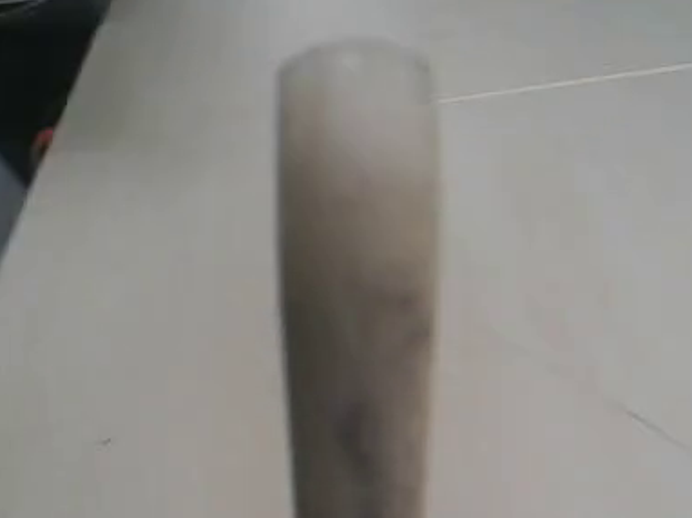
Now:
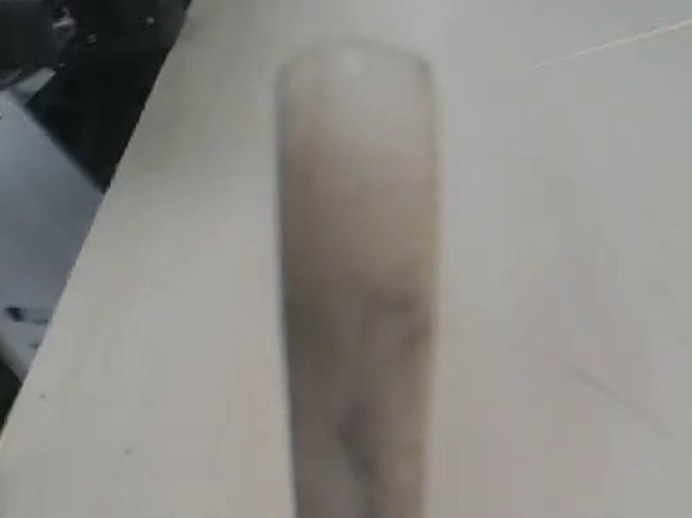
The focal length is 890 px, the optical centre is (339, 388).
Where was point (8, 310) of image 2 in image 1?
out of view
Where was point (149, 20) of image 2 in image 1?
out of view
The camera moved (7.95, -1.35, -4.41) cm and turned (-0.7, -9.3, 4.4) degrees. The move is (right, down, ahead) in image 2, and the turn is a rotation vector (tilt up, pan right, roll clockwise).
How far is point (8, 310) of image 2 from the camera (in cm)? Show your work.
Match in image 1: out of view, so can't triangulate
Estimated depth ≈ 142.6 cm
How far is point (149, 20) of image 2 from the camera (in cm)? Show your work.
Match in image 1: out of view, so can't triangulate
Estimated depth ≈ 102.9 cm
